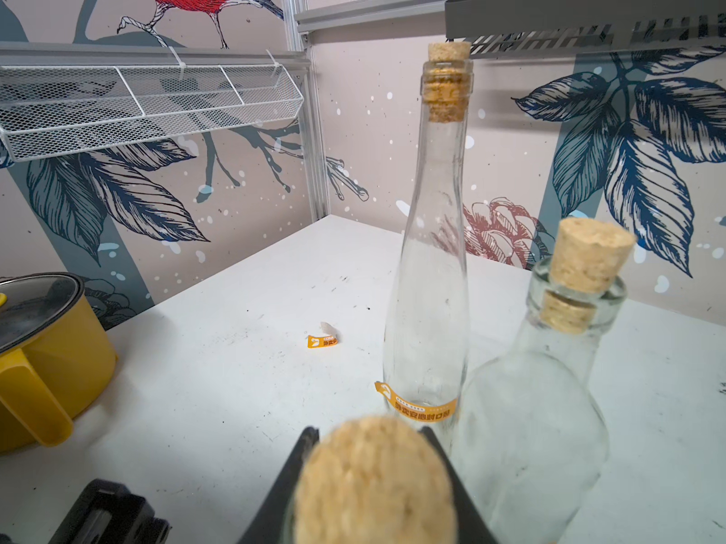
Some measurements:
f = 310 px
Q: Measured from the camera, is the surface at (319,98) farther than the surface at (7,475)? True or false?
A: True.
Q: I want to know how far the surface at (136,39) is from the camera. Answer in a sentence.
A: The depth is 19.2 in.
Q: So how far away from us is the surface at (515,120) in this picture? Answer in a sentence.
A: It's 20.9 in away.
Q: Which is nearer in depth, the surface at (100,337) or the surface at (238,181)? Answer in a sentence.
A: The surface at (100,337) is the nearer one.
Q: Estimate the camera's range to the surface at (254,277). Answer in a sentence.
A: I'd say 23.8 in.
